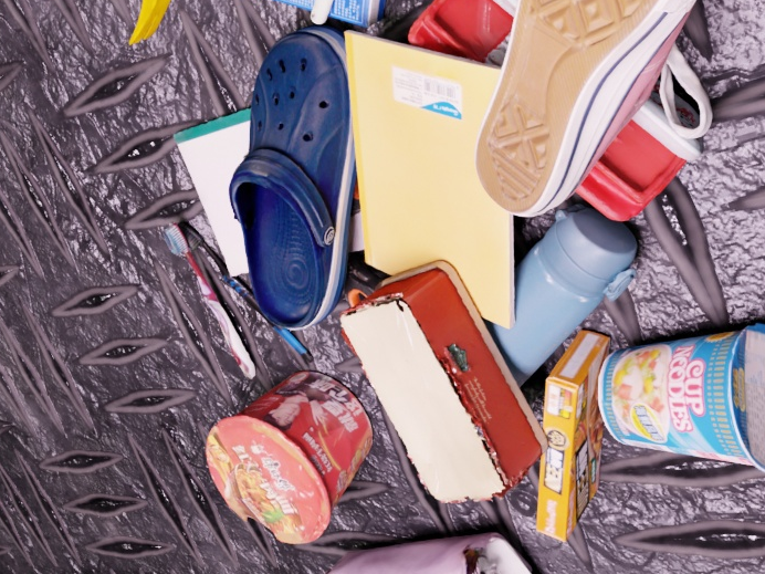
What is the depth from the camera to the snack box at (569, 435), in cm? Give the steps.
Edges: (580, 330), (564, 541)
Real size parallel to the image plane ≈ 16.5 cm
Size in pixels = √((580 − 564)² + (541 − 330)²) = 212 px
Focal length ≈ 1010 px
Distance from the camera = focal length × real size / size in pixels = 1010 × 16.5 / 212 = 78.6 cm
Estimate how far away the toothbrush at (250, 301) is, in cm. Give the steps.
Edges: (178, 223), (309, 358)
Real size parallel to the image plane ≈ 18.4 cm
Size in pixels = √((309 − 178)² + (358 − 223)²) = 188 px
Distance from the camera = focal length × real size / size in pixels = 1010 × 18.4 / 188 = 98.9 cm
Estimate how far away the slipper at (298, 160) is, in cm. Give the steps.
Edges: (291, 33), (291, 331)
Real size parallel to the image plane ≈ 23.9 cm
Size in pixels = 331 − 33 = 298 px
Distance from the camera = focal length × real size / size in pixels = 1010 × 23.9 / 298 = 81.0 cm
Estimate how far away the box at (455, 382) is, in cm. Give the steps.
Edges: (386, 279), (502, 493)
Real size parallel to the image plane ≈ 18.3 cm
Size in pixels = √((502 − 386)² + (493 − 279)²) = 243 px
Distance from the camera = focal length × real size / size in pixels = 1010 × 18.3 / 243 = 76.1 cm
